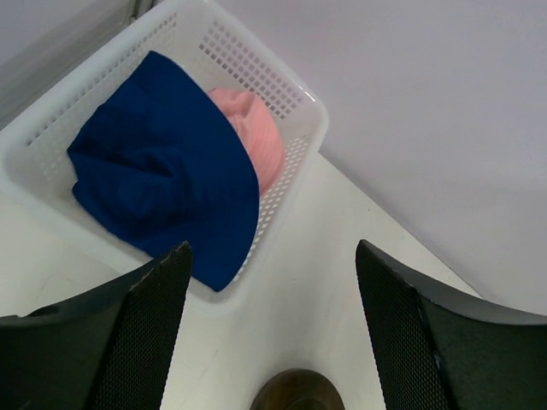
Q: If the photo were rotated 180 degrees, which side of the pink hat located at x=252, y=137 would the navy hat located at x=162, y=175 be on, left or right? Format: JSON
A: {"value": "right"}
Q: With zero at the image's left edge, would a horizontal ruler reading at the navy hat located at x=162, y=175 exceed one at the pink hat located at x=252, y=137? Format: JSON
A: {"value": "no"}
